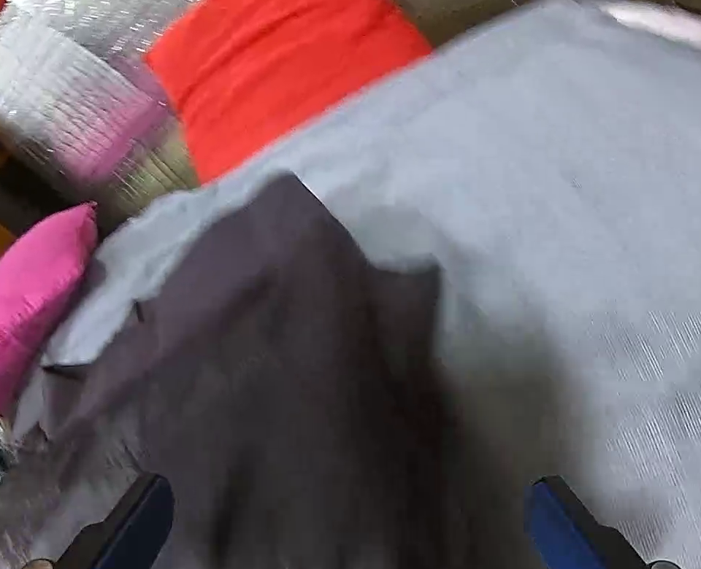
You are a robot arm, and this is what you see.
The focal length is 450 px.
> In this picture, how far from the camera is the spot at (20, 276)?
20.6 in.
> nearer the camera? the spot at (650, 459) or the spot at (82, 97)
The spot at (650, 459).
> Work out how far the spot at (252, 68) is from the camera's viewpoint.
23.2 in.
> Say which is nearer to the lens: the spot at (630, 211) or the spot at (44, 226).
The spot at (630, 211).
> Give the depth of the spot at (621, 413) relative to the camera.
5.6 in.
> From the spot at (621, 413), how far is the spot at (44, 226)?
31.7 in.
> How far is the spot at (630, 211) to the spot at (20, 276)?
27.4 in.
